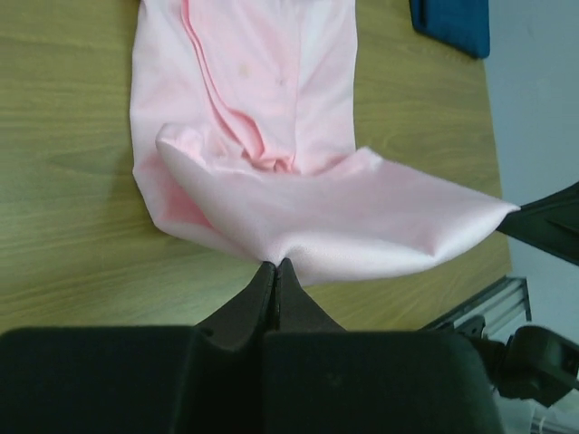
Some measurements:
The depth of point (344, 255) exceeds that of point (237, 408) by 4.2 inches.
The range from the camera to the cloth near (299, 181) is 12.9 inches.
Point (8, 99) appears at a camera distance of 8.7 inches.
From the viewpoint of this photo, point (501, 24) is 27.1 inches away.
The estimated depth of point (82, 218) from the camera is 9.5 inches.
